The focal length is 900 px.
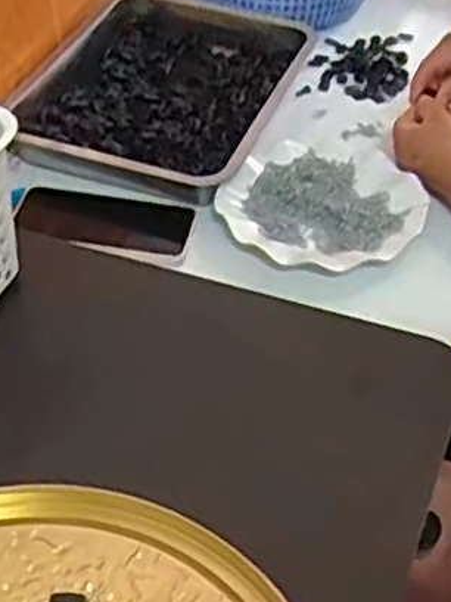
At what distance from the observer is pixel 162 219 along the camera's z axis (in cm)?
87.7

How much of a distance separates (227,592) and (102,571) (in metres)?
0.065

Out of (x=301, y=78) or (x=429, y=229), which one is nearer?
(x=429, y=229)

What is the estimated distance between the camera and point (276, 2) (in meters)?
1.111

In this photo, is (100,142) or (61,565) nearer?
(61,565)

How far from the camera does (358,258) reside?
793mm

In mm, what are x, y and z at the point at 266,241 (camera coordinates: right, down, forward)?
(37, -52, 816)

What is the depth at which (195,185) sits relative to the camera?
848 mm

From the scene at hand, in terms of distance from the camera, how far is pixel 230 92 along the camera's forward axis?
0.982 meters

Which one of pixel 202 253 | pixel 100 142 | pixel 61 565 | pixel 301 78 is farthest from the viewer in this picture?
pixel 301 78

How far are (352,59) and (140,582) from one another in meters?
0.798

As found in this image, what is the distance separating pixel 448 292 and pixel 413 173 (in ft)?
0.470

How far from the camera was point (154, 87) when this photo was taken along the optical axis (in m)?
1.003

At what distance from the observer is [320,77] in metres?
1.058

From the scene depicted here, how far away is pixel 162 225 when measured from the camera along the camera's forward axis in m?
0.878

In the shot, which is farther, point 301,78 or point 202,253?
point 301,78

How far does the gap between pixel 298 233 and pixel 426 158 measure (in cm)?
14.3

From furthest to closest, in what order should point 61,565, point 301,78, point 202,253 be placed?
point 301,78, point 202,253, point 61,565

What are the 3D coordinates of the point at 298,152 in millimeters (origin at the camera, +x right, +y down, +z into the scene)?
(72, -143, 904)

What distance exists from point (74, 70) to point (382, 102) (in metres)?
0.340

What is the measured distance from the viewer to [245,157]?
0.885 m

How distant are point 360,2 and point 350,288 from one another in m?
0.534

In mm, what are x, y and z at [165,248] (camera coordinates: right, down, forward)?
(-54, -46, 833)
